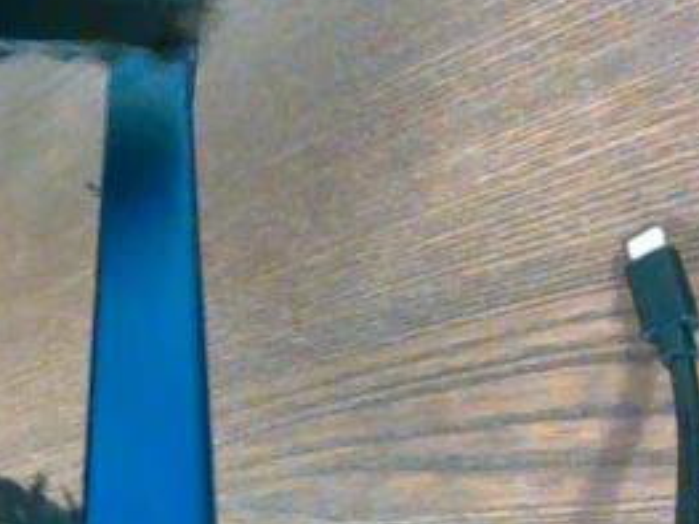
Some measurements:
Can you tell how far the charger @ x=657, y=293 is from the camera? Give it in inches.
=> 8in.
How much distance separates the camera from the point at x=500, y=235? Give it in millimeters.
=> 223mm.
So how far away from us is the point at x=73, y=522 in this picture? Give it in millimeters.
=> 129mm.
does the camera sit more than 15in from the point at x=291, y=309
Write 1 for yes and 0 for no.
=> 0
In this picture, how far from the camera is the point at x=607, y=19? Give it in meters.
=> 0.22m.
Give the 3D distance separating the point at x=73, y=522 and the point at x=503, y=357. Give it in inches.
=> 5in.
